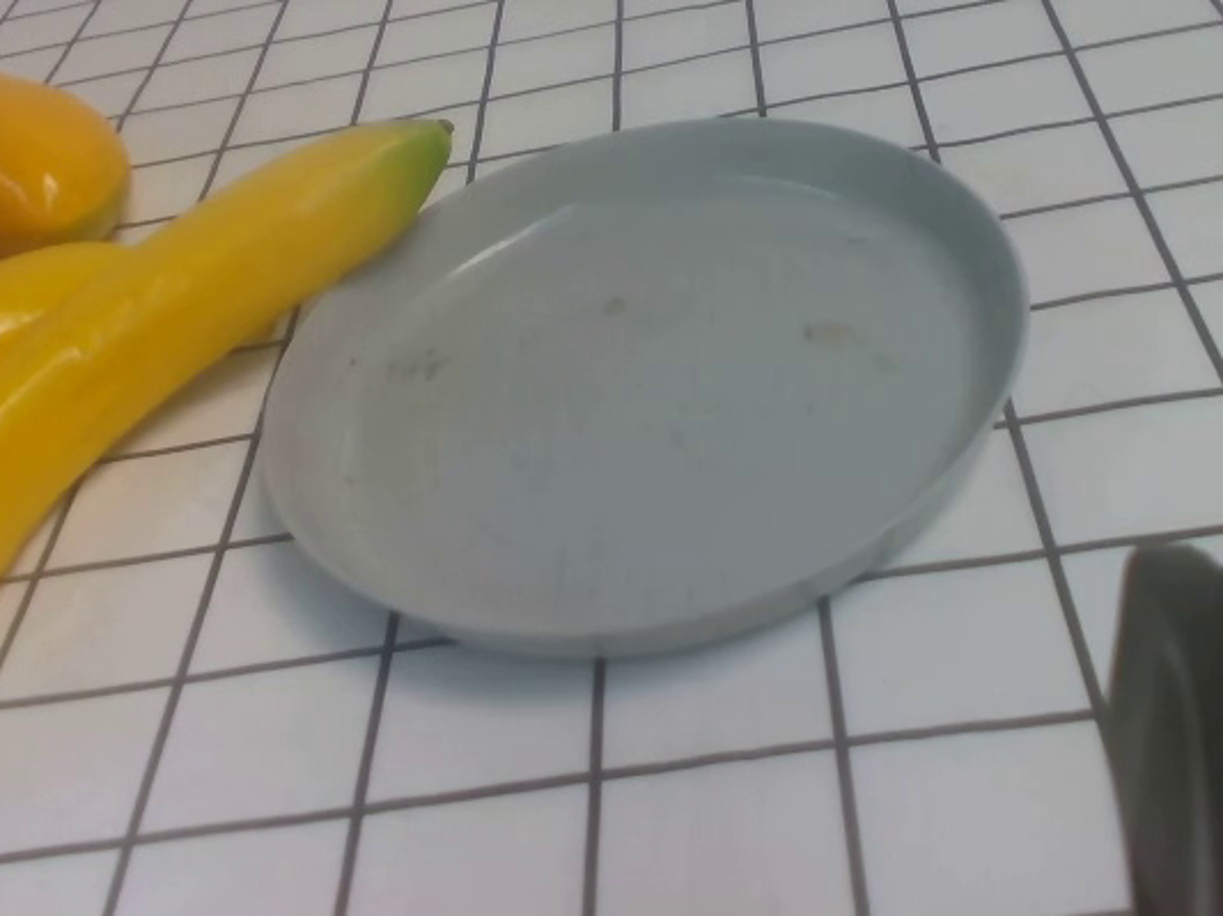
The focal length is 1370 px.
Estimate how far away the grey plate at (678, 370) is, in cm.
31.3
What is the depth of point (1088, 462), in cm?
29.8
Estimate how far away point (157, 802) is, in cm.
27.8
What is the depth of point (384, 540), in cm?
31.6
